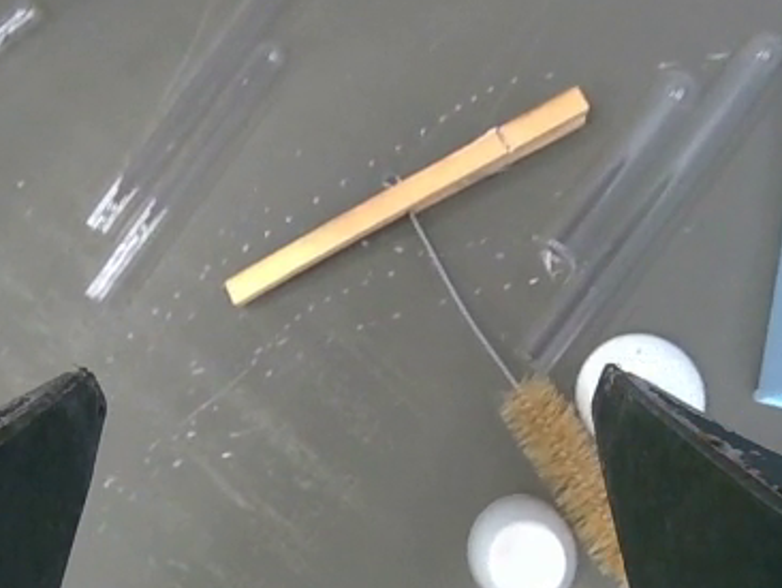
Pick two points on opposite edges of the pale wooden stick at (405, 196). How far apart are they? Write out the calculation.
Physical size ≈ 17.7 cm
Endpoints: (227, 292), (585, 101)
Size in the image = √((585 - 227)² + (292 - 101)²) = 406 px
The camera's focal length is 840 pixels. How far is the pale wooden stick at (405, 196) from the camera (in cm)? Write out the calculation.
Distance = focal length · physical size / size in the image = 840 · 17.7 / 406 = 36.6 cm
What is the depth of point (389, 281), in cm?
37.4
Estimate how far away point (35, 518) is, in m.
0.120
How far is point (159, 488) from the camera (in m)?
0.369
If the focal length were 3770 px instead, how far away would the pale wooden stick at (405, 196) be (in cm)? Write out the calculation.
Distance = focal length · physical size / size in the image = 3770 · 17.7 / 406 = 164.4 cm
